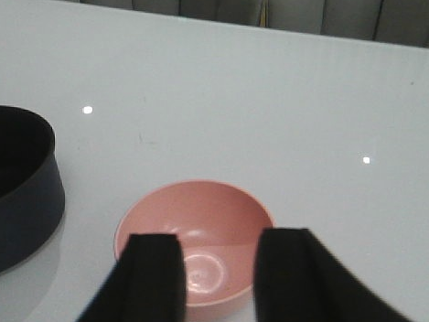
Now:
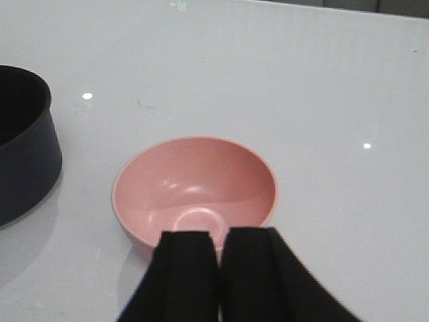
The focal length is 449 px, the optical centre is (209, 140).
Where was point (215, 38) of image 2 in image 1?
[215, 68]
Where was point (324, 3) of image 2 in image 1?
[322, 26]
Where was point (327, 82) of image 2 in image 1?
[325, 116]
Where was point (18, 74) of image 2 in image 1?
[22, 116]
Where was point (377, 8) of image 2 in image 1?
[375, 31]
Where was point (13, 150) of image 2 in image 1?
[17, 199]
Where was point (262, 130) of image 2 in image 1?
[262, 166]
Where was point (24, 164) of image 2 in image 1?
[28, 210]
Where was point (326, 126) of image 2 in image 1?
[324, 163]
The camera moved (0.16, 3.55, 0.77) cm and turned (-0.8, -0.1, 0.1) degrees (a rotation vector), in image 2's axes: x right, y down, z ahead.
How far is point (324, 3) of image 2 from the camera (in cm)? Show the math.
In image 1: (322, 26)
Lens distortion: small
With the camera's turn undone = (322, 26) rotated by (0.8, 0.1, -0.1) degrees = (323, 19)
Parallax in y = 19 − 3 = 16 px
Pixels from centre = 19 − 140 = -121 px
Depth = (focal length × move down − pixels from centre × move ahead) ÷ parallax = (449 × 3.55 − (-121) × 0.77) ÷ 16 = (1593.95 − (-93.17)) ÷ 16 = 1687.12 ÷ 16 = 105.4 cm
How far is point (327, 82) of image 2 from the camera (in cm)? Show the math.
In image 1: (325, 116)
Lens distortion: small
With the camera's turn undone = (325, 116) rotated by (0.8, 0.1, -0.1) degrees = (326, 109)
Parallax in y = 109 − 82 = 27 px
Pixels from centre = 109 − 140 = -31 px
Depth = (focal length × move down − pixels from centre × move ahead) ÷ parallax = (449 × 3.55 − (-31) × 0.77) ÷ 27 = (1593.95 − (-23.87)) ÷ 27 = 1617.82 ÷ 27 = 59.9 cm
